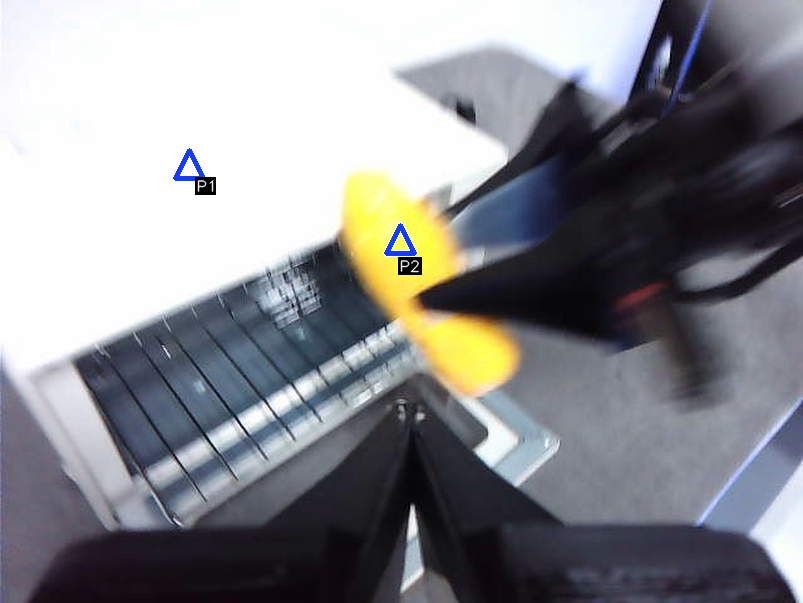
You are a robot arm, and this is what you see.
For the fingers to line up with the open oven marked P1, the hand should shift 15 centimeters to the left.
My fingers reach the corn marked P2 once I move 1 centimeter to the left, 1 centimeter up and 12 centimeters forward.
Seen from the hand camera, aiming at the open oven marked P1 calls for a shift up.
